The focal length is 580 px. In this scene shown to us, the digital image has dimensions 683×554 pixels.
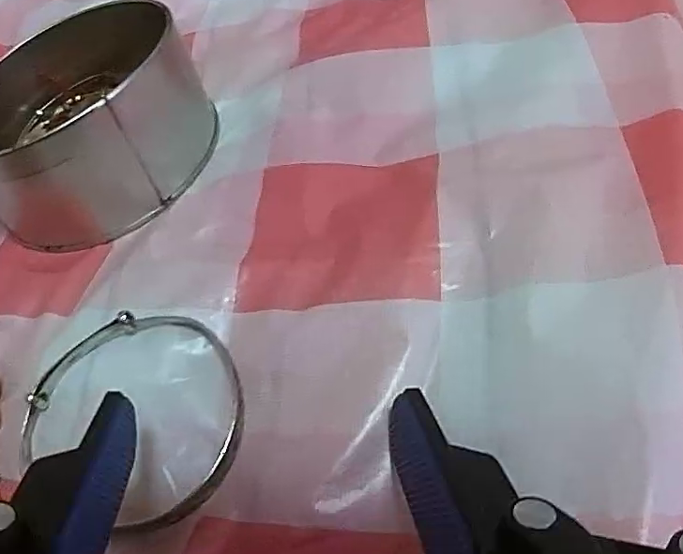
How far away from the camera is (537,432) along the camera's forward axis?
4.68 inches

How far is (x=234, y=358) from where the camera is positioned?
14.1 cm

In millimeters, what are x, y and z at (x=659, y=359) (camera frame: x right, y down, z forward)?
(73, 19, 117)

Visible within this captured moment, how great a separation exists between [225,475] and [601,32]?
0.19m

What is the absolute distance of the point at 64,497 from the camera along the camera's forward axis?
80 mm

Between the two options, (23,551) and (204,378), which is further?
(204,378)

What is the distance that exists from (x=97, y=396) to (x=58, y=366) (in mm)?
18

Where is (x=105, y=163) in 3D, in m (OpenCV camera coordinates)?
(-0.074, -0.036, 0.169)

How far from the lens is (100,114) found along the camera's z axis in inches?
6.25

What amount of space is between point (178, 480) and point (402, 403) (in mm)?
56

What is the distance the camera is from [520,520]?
0.08 meters

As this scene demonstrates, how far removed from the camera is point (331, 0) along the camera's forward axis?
24.4 cm

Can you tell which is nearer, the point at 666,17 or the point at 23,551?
the point at 23,551

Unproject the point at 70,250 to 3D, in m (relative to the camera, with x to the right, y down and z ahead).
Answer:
(-0.095, -0.009, 0.188)

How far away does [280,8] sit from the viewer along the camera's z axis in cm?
24.7

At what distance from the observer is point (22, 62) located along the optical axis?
8.27 inches

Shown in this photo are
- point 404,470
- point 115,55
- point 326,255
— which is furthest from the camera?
point 115,55

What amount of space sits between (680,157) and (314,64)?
134 mm

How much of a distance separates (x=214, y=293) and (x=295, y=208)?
3.4cm

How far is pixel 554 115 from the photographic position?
16.3 centimetres

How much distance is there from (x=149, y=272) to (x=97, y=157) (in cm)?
4.1

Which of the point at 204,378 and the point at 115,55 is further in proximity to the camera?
the point at 115,55

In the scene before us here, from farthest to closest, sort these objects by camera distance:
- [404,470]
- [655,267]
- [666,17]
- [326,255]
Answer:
[666,17] > [326,255] > [655,267] > [404,470]
